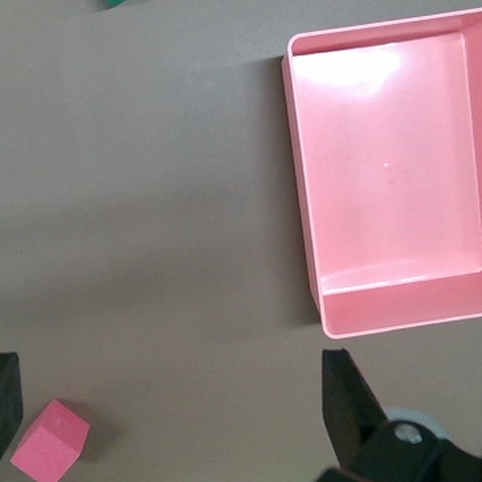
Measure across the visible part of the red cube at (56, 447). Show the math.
True size ≈ 6.9 cm
Endpoints: (29, 427), (75, 462)
Apparent size = √((75 − 29)² + (462 − 427)²) = 58 px
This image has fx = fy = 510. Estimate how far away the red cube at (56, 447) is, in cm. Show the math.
Depth = focal length × true size / apparent size = 510 × 6.9 / 58 = 60.7 cm
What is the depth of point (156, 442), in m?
0.662
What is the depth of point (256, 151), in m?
0.620
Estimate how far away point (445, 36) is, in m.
0.606
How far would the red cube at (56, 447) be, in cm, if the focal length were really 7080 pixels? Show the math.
Depth = focal length × true size / apparent size = 7080 × 6.9 / 58 = 842.3 cm
